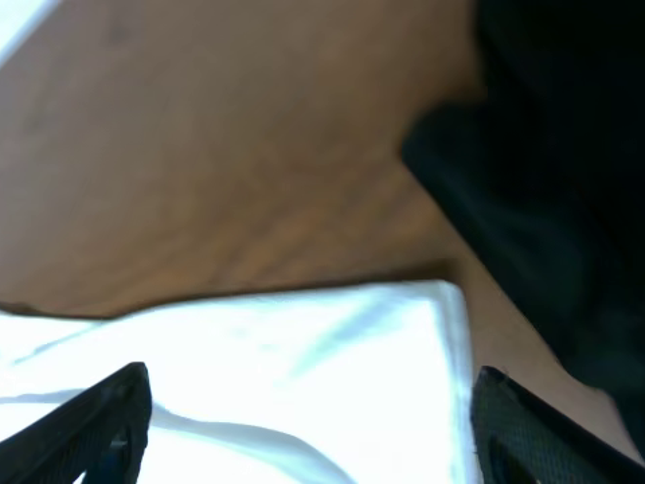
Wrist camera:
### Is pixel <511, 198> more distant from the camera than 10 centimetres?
yes

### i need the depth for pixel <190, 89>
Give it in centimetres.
31.3 centimetres

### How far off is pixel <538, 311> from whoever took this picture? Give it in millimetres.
192 millimetres

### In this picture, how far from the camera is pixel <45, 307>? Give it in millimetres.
383 millimetres

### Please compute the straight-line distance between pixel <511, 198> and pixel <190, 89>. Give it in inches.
9.3 inches

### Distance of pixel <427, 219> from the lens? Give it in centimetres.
22.2 centimetres

